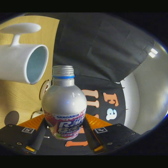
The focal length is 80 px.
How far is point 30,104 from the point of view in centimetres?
31.3

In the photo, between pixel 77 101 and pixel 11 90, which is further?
pixel 11 90

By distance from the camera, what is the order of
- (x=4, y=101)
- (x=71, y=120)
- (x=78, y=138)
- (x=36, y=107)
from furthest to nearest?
(x=78, y=138) > (x=36, y=107) > (x=4, y=101) > (x=71, y=120)

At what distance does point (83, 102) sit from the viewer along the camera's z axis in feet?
0.321

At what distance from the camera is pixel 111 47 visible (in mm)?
669

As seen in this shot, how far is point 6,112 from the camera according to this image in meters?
0.126

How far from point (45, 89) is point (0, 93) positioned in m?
0.369

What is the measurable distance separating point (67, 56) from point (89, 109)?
72.6 centimetres

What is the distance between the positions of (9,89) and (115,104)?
1120mm

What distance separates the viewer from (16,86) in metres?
0.181

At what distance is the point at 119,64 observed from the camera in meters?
0.879

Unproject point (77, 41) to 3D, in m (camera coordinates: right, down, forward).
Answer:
(-0.032, -0.462, 0.621)

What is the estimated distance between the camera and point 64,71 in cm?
8.8

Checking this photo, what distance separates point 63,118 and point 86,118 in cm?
4.9

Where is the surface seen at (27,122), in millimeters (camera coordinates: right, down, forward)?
(-80, 67, 76)

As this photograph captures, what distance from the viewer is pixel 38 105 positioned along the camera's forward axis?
18.07 inches

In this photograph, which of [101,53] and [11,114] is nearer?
[11,114]
